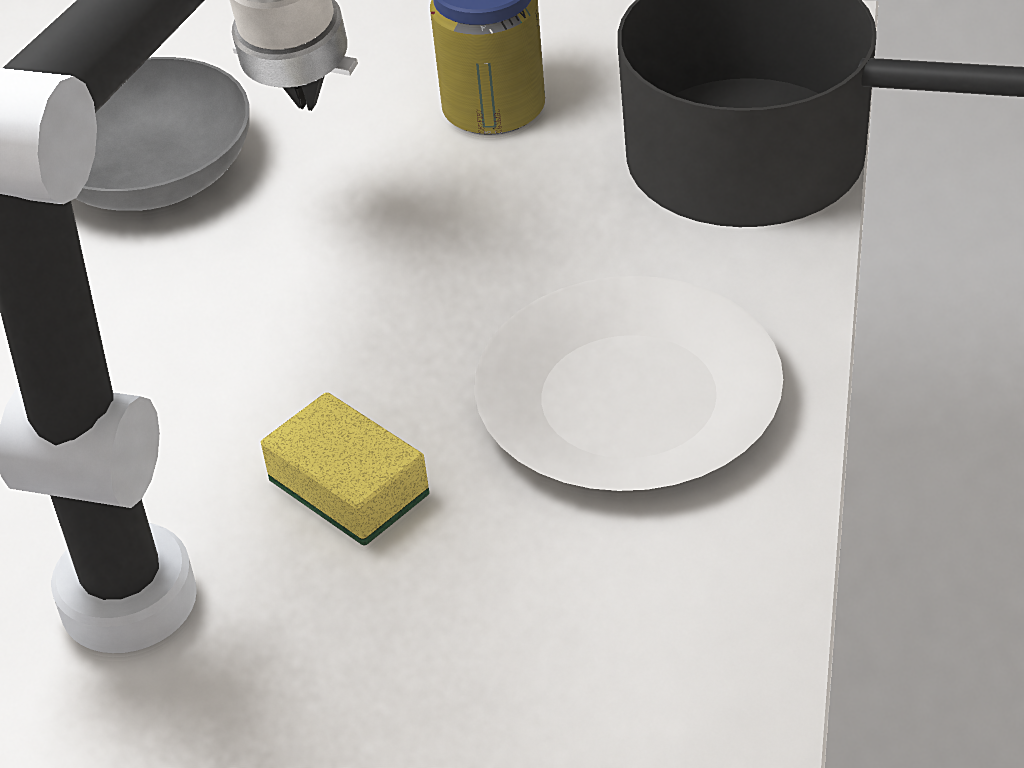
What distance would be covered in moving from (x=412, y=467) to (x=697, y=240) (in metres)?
0.34

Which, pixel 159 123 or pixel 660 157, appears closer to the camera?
pixel 660 157

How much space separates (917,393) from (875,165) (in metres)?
0.45

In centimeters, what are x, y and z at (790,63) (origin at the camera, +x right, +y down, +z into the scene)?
(23.2, -26.7, 172.4)

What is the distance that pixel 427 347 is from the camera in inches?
60.69

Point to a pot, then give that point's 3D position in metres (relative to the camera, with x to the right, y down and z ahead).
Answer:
(756, 71), at (0.206, -0.263, 1.740)

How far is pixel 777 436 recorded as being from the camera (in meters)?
1.45

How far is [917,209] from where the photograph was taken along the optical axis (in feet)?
9.09

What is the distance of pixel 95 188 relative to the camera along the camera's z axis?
162.5 centimetres

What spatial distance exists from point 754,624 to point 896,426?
47.16 inches

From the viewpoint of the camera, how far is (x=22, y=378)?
1220mm

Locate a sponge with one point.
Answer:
(345, 468)

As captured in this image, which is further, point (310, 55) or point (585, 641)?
point (310, 55)

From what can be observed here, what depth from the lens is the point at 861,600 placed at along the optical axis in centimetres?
229.6

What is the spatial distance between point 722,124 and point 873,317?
44.31 inches

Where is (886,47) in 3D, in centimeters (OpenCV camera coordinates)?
(55.1, -49.5, 303.8)

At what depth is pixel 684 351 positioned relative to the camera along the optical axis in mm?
1512

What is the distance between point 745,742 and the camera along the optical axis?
126.5 cm

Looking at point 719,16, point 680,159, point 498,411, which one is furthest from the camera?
point 719,16
